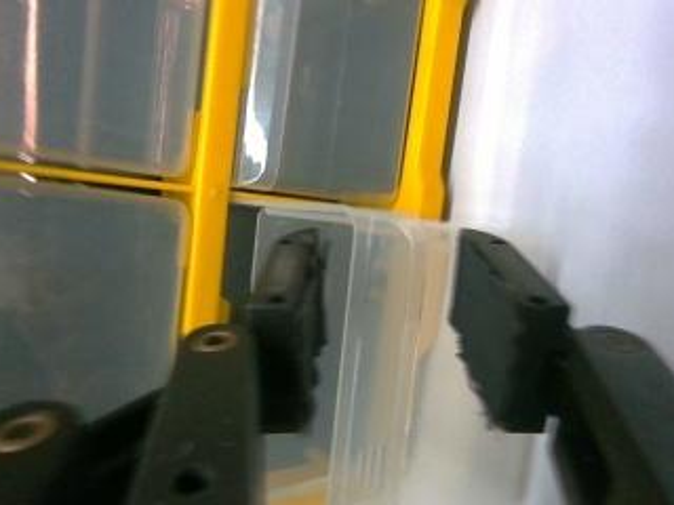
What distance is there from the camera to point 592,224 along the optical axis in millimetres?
161

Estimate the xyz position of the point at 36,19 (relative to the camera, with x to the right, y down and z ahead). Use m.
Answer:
(-0.089, -0.069, 0.136)

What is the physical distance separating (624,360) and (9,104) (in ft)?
0.545

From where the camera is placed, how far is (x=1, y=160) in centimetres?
13.6

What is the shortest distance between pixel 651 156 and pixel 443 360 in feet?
0.396

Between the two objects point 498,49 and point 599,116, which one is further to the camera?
point 498,49

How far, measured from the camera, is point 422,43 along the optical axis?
0.678 ft

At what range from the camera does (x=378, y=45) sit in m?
0.198

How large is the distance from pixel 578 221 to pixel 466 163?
0.204ft

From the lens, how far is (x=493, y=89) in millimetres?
201

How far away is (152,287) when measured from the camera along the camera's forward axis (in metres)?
0.164

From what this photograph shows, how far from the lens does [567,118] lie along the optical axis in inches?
6.73

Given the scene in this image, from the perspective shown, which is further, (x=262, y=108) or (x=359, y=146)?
(x=359, y=146)

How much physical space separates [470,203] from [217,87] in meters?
0.119

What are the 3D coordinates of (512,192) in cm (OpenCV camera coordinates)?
(7.4, -2.5, 19.0)

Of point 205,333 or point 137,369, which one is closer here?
point 205,333

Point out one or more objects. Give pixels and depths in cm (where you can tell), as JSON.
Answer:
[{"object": "yellow organiser box", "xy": [205, 158], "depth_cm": 16.2}, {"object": "clear drawer", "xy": [363, 316]}]

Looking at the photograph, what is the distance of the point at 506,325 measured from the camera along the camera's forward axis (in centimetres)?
7.7
